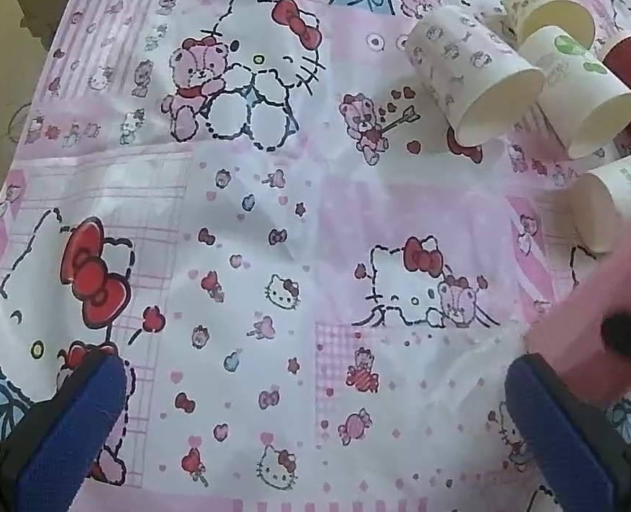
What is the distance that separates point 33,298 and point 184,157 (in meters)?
0.111

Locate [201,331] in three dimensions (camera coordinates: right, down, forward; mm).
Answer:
(-51, 34, 194)

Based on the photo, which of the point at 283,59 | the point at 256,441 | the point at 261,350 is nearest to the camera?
the point at 256,441

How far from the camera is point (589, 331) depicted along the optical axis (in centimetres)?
16.8

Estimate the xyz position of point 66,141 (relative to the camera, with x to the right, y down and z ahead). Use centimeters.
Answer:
(-15.7, -7.0, 24.5)

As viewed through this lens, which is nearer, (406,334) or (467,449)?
(467,449)

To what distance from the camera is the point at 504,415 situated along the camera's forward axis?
7.72 inches

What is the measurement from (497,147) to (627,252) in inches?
5.56

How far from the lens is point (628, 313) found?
0.148 m

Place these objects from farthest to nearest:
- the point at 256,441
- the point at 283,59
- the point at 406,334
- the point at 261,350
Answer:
1. the point at 283,59
2. the point at 406,334
3. the point at 261,350
4. the point at 256,441

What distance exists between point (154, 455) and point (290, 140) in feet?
0.582

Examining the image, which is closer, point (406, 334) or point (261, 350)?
point (261, 350)

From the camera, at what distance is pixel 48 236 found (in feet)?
0.710

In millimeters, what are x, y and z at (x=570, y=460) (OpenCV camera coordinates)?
(51, 42, 74)

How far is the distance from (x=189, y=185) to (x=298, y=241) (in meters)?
0.063

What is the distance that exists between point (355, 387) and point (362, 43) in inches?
9.16

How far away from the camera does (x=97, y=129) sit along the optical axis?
0.246 metres

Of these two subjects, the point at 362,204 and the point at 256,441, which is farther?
the point at 362,204

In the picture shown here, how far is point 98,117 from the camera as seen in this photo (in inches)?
9.81

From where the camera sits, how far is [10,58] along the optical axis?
34.47 inches

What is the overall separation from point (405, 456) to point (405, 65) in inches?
9.80

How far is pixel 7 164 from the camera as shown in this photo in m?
0.783

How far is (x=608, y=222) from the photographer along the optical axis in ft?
0.744
